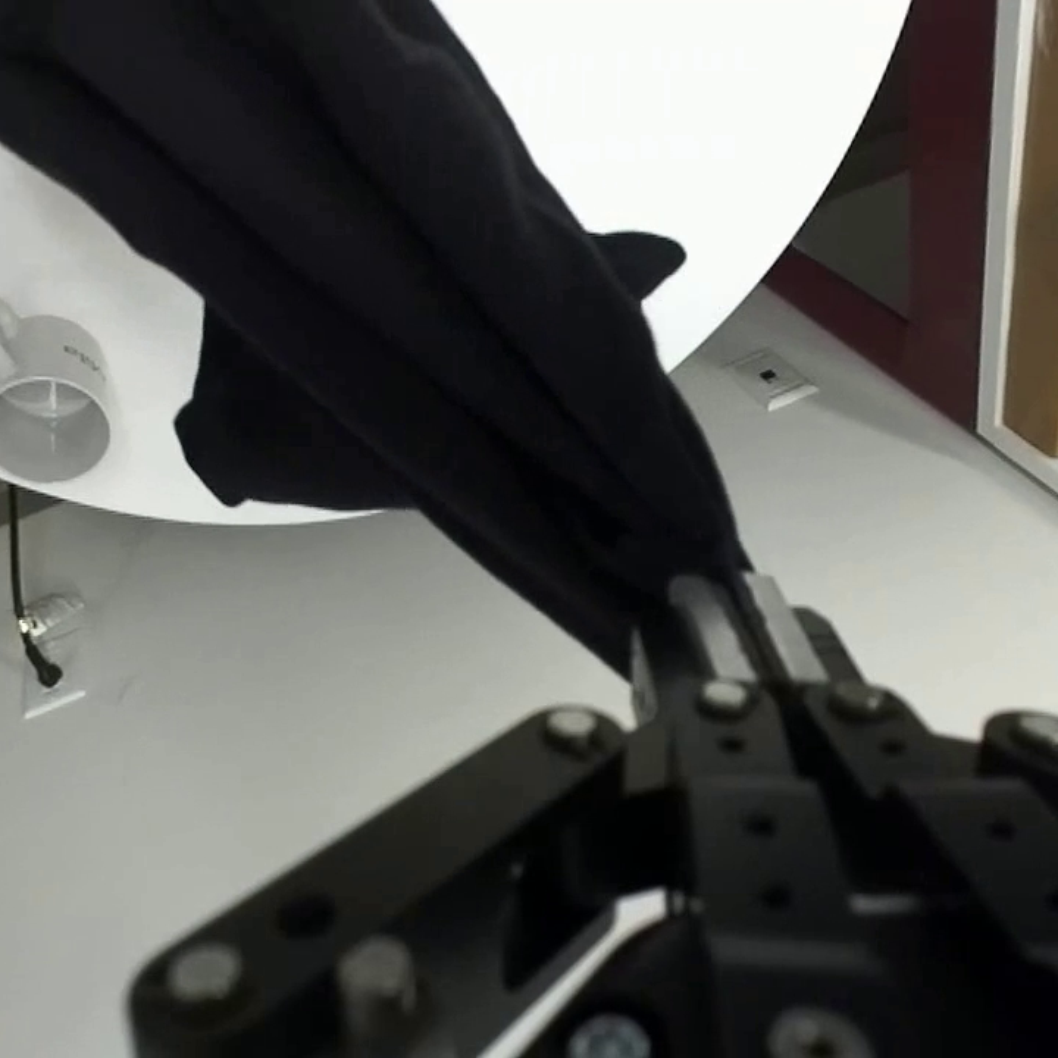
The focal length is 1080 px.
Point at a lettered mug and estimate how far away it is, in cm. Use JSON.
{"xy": [60, 369], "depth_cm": 66.7}
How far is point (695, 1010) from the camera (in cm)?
8.6
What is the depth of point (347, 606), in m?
1.141
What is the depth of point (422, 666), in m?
1.062
